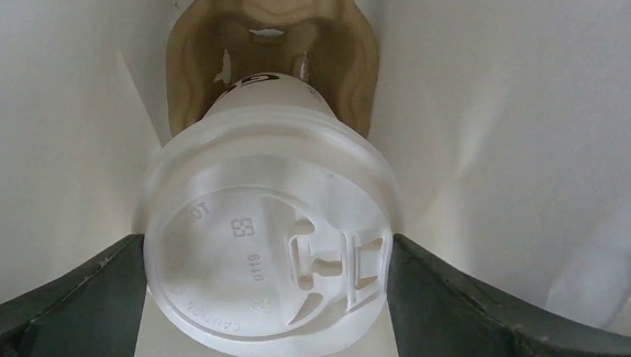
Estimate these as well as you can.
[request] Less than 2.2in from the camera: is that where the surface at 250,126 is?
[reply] nope
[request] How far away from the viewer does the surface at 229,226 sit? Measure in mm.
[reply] 137
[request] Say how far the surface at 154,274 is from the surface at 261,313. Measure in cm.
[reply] 3.5
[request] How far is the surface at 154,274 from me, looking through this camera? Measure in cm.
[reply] 13.6
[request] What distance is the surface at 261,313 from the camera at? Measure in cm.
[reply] 14.6
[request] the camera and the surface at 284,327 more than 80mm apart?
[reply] yep
